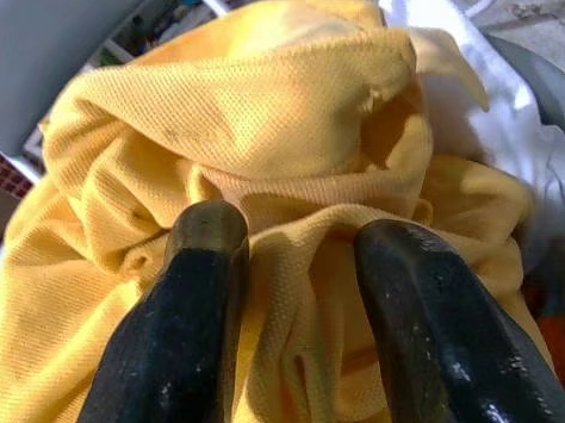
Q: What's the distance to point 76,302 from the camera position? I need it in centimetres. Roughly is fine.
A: 14 cm
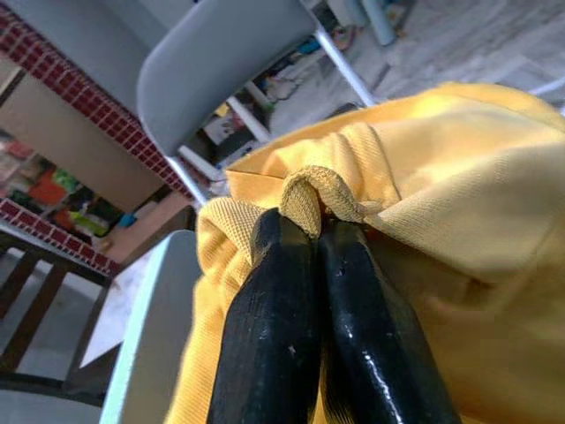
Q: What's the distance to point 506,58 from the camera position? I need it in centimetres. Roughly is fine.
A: 111 cm
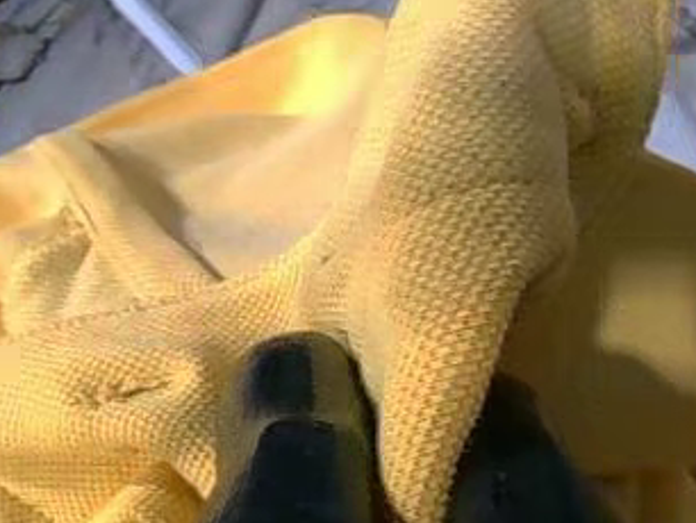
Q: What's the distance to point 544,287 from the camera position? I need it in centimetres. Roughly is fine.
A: 8 cm
